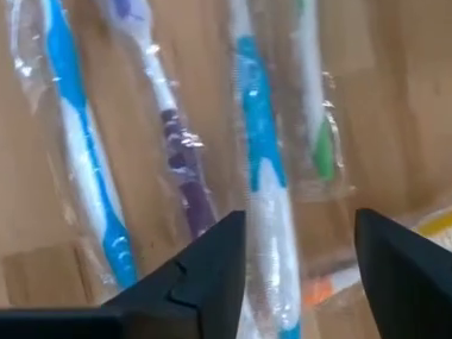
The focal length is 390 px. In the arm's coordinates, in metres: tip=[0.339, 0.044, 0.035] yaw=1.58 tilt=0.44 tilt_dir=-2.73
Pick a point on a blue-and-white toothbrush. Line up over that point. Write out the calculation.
Blue-and-white toothbrush: pixel (262, 169)
Where the gripper would land: (317, 209)
Gap right in the picture ≈ -0.020 m
Gap up in the picture ≈ 0.015 m
Picture right, in the arm's axes = (cos(yaw), sin(yaw)) = (cos(1.58), sin(1.58)) = (-0.009, 1.000)
Picture up, in the arm's axes = (-sin(yaw), cos(yaw)) = (-1.000, -0.009)
Move = gap right * picture right + gap up * picture up = -0.020 * (-0.009, 1.000) + 0.015 * (-1.000, -0.009) = (-0.015, -0.020) m
Goal = tip + move = (0.339, 0.044) + (-0.015, -0.020) = (0.324, 0.024) m
Length of the move = sqrt((-0.015)^2 + (-0.020)^2) = 0.025 m
Lined up already (within 0.02 m)? 0.025 >= 0.02, so no
